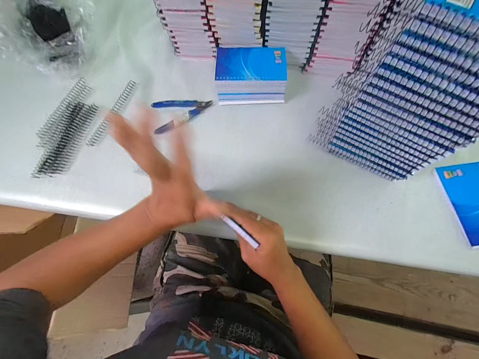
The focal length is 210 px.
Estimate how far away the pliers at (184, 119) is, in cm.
40.7
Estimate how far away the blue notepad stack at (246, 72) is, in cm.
40.0
